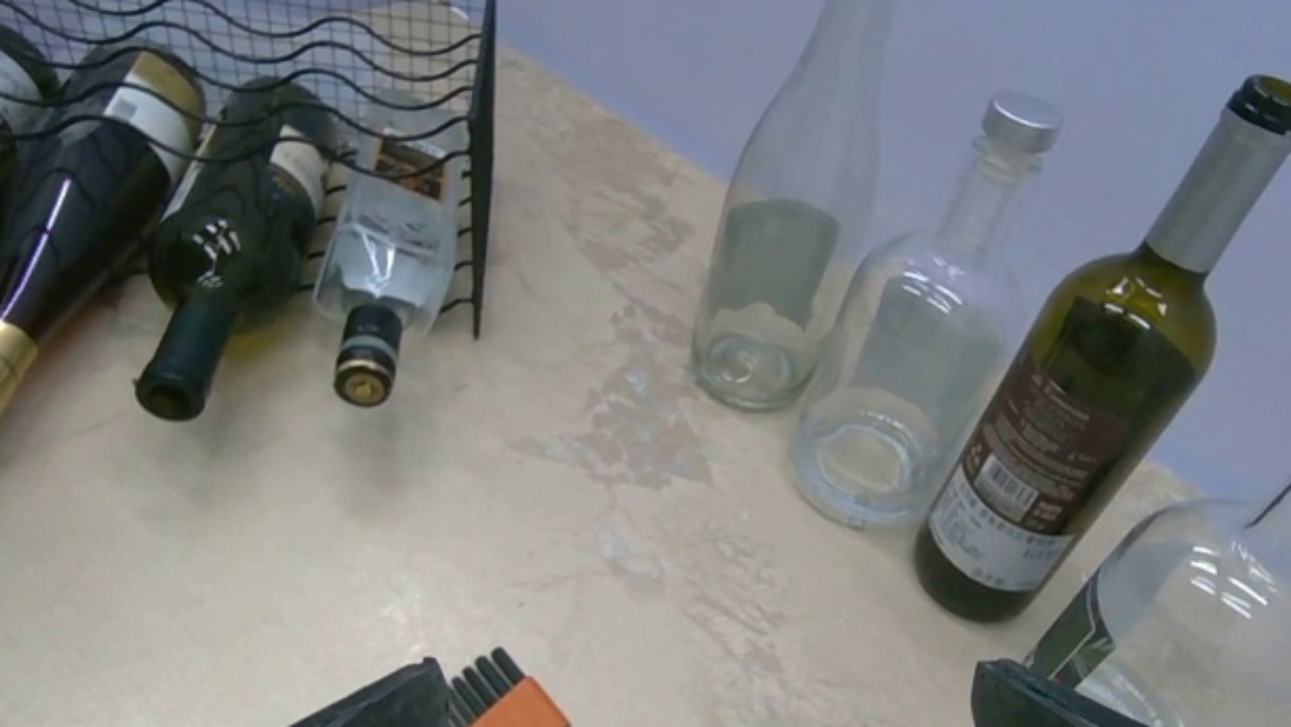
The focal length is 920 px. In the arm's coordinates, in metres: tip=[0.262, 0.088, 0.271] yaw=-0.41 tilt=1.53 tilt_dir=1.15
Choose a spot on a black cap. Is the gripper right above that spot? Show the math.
Black cap: at (1268, 100)
Going straight down, the gripper lands: below the image
Error right in the image ≈ 0.197 m
Error up in the image ≈ 0.233 m
Image right, in the arm's axes = (cos(yaw), sin(yaw)) = (cos(-0.41), sin(-0.41)) = (0.917, -0.399)
Image up, in the arm's axes = (-sin(yaw), cos(yaw)) = (0.399, 0.917)
Move = error right × image right + error up × image up = 0.197 × (0.917, -0.399) + 0.233 × (0.399, 0.917) = (0.274, 0.135) m
Goal = tip + move = (0.262, 0.088) + (0.274, 0.135) = (0.536, 0.223) m
Distance to move = √(0.274² + 0.135²) = 0.305 m
Lined up (within 0.02 m)? 0.305 ≥ 0.02, so no
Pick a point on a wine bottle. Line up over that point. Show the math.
Wine bottle: at (1119, 346)
Going straight down, the gripper lands: below the image
Error right in the image ≈ 0.186 m
Error up in the image ≈ 0.217 m
Image right, in the arm's axes = (cos(yaw), sin(yaw)) = (cos(-0.41), sin(-0.41)) = (0.917, -0.399)
Image up, in the arm's axes = (-sin(yaw), cos(yaw)) = (0.399, 0.917)
Move = error right × image right + error up × image up = 0.186 × (0.917, -0.399) + 0.217 × (0.399, 0.917) = (0.257, 0.125) m
Goal = tip + move = (0.262, 0.088) + (0.257, 0.125) = (0.519, 0.213) m
Distance to move = √(0.257² + 0.125²) = 0.286 m
Already lined up (within 0.02 m)? 0.286 ≥ 0.02, so no
